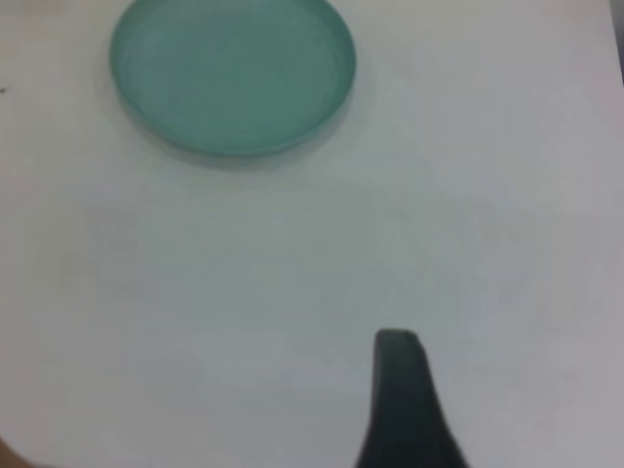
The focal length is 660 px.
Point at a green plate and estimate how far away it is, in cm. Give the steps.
Pixel: (234, 60)
Edge pixels: (111, 61), (355, 61)
Size in pixels = 355 - 111 = 244 px
Actual size ≈ 20.5 cm
Depth = focal length × actual size / size in pixels = 660 × 20.5 / 244 = 55.5 cm
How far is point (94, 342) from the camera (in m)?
0.440
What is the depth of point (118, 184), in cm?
50.4
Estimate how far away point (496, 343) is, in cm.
45.8
